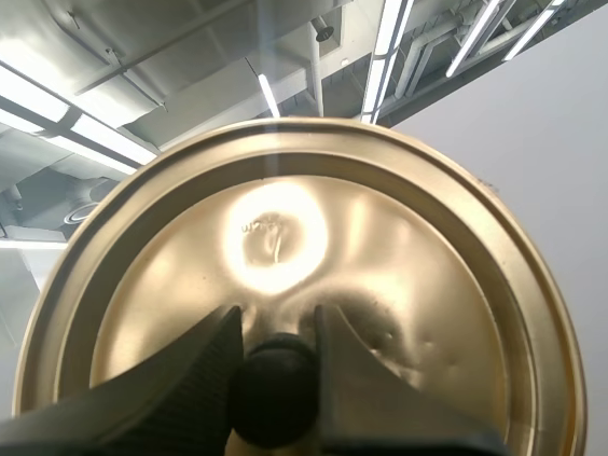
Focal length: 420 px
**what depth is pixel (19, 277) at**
297 cm

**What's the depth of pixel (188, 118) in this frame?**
315 cm

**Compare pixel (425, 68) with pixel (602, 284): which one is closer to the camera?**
pixel (602, 284)

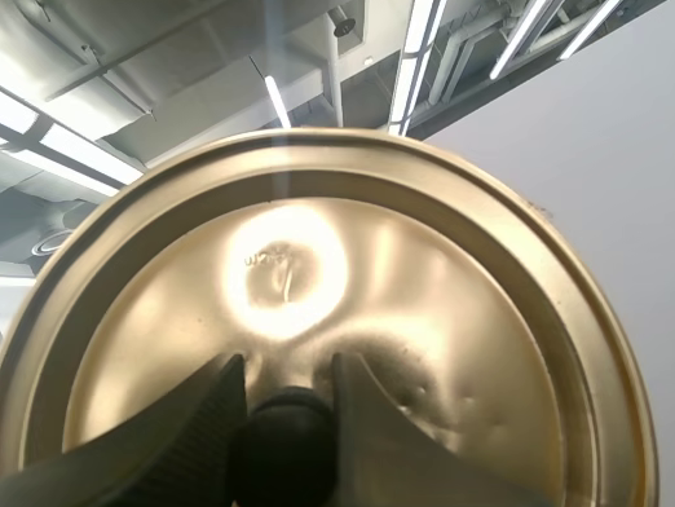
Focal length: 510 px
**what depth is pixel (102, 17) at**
195 cm

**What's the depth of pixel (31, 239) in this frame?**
318 cm

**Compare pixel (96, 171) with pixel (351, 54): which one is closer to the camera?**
pixel (96, 171)

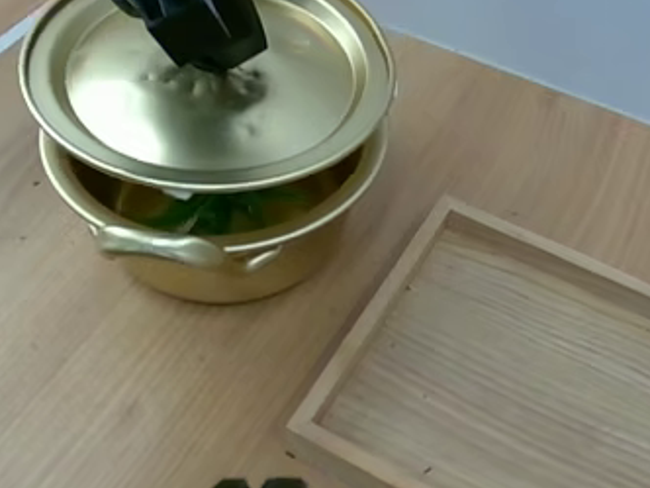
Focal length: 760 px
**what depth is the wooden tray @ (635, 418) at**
34 cm

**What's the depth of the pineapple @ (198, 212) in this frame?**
34 cm

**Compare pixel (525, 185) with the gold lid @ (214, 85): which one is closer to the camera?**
the gold lid @ (214, 85)

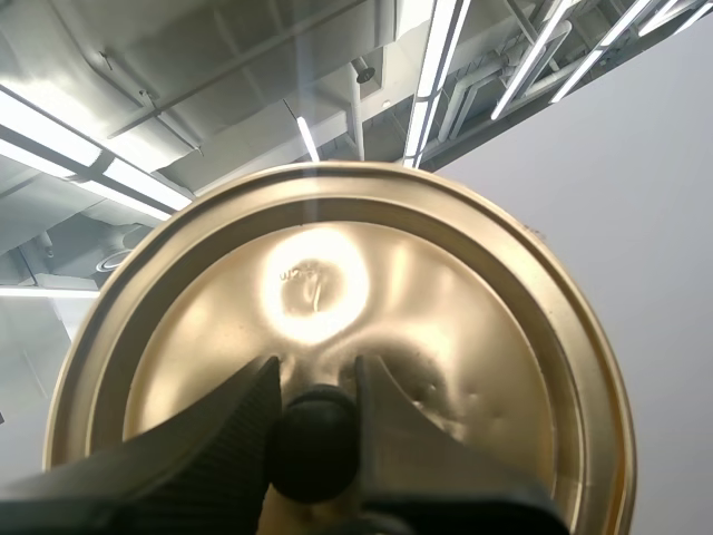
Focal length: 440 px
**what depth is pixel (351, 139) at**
352 cm

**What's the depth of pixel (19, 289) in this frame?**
277 cm

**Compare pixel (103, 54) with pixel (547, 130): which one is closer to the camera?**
pixel (547, 130)

